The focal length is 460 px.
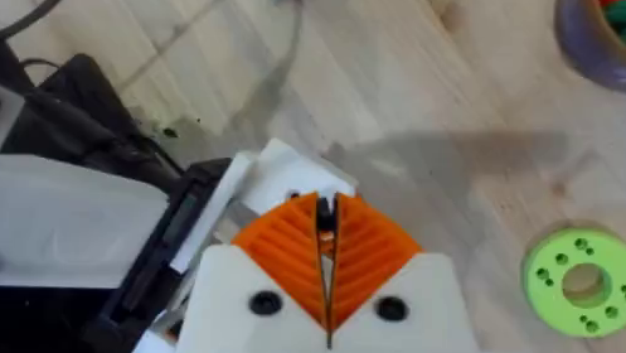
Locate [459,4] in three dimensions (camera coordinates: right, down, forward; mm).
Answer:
(124, -146, 392)

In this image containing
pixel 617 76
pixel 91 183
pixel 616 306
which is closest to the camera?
pixel 91 183

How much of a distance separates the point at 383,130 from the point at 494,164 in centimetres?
9.9

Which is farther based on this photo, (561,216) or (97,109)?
(97,109)

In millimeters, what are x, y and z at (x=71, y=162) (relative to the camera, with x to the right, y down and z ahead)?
(-131, -8, 251)

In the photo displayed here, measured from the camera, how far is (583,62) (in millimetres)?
344

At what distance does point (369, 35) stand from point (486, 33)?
0.098 meters

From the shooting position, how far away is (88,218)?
20.8 centimetres

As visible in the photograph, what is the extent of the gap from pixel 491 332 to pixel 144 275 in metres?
0.308

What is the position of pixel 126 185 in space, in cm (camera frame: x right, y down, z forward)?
(-9.0, 0.5, 22.3)

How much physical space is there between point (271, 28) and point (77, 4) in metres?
0.200

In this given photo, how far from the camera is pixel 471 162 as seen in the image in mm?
398

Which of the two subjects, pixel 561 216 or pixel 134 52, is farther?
pixel 134 52

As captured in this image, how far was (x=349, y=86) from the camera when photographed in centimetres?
41.3

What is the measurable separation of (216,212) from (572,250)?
29.5 cm

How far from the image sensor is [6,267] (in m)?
0.187

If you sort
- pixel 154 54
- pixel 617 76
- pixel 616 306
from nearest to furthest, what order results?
pixel 617 76 → pixel 616 306 → pixel 154 54

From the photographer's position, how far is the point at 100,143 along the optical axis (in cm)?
25.9

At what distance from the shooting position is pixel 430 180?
406 millimetres

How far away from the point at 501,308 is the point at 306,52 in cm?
28.6

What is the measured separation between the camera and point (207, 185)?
235 millimetres

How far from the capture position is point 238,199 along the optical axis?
0.797 feet
